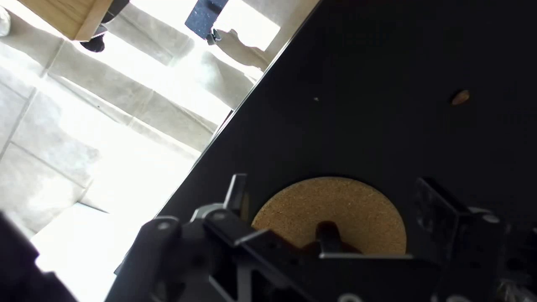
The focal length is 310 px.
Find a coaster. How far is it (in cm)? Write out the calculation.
Location: (348, 201)
Edges: (256, 215), (400, 216)
Size in pixels = sqrt((400 - 256)^2 + (216 - 215)^2) = 144 px
Physical size ≈ 15.8 cm
Distance from the camera = focal length * physical size / size in pixels = 310 * 15.8 / 144 = 34.0 cm
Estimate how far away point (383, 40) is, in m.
0.28
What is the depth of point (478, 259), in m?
0.09
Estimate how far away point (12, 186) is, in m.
1.17
